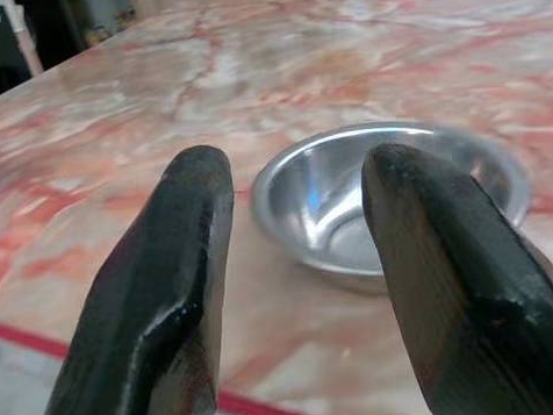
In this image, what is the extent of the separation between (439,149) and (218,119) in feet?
0.775

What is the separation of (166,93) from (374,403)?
44.0 cm

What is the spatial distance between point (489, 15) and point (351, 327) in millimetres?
509

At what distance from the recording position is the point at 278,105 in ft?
1.468

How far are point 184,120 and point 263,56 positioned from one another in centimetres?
18.6

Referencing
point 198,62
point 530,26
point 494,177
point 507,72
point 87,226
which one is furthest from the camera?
point 198,62

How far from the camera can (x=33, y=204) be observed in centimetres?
36.3

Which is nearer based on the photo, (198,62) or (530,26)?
(530,26)

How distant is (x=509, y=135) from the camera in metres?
0.337

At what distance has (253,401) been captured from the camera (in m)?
0.193

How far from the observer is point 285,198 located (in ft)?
0.838

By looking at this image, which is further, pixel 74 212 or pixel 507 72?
pixel 507 72

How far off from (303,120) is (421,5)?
0.378m

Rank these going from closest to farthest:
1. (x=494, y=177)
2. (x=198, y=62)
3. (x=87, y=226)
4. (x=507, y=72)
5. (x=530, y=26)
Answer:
1. (x=494, y=177)
2. (x=87, y=226)
3. (x=507, y=72)
4. (x=530, y=26)
5. (x=198, y=62)

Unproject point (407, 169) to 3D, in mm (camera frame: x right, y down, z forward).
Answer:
(23, -7, 83)

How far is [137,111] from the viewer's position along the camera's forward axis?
0.502 metres

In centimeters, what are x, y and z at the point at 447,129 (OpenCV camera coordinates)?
(9.5, -4.4, 26.8)

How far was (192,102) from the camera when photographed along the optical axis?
493mm

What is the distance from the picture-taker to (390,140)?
0.276 meters

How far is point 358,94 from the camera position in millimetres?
438

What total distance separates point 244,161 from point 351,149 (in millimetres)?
109

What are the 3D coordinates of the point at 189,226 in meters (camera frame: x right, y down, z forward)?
(-0.013, 0.003, 0.071)
